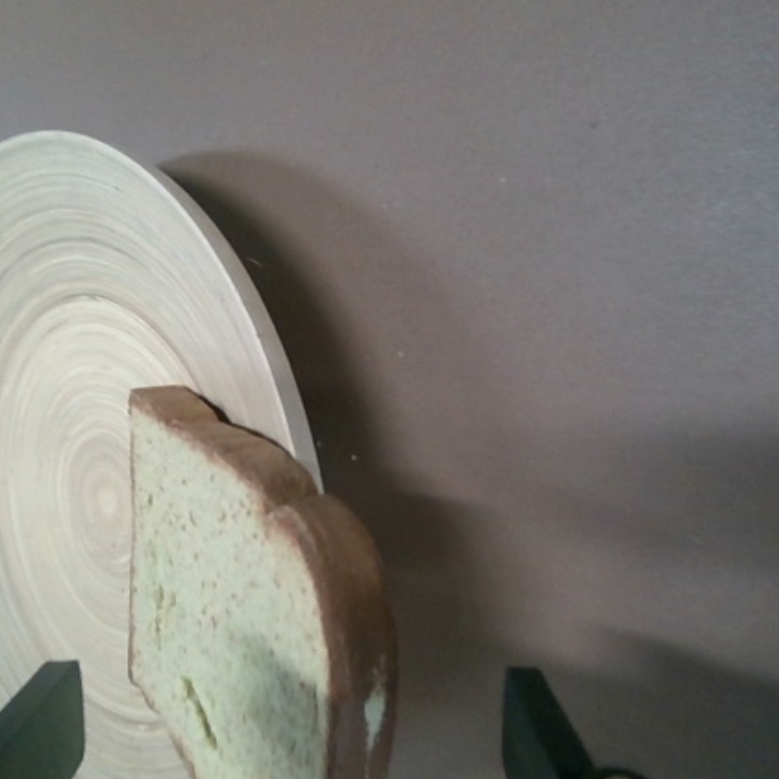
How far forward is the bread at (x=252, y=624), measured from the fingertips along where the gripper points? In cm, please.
About 2 cm.
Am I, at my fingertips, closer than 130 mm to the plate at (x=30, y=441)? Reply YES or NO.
NO
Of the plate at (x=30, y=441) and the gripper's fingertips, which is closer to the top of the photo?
The plate at (x=30, y=441) is closer to the top edge than the gripper's fingertips.
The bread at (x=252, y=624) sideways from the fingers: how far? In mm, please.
About 14 mm left, I think.
